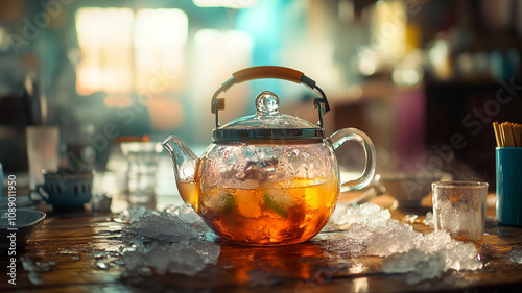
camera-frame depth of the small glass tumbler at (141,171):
1.09 m.
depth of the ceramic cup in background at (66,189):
0.89 m.
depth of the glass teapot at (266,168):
0.63 m.
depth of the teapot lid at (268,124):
0.65 m.
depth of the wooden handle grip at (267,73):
0.68 m.
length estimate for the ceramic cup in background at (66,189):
0.07 m.
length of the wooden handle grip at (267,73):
0.07 m.
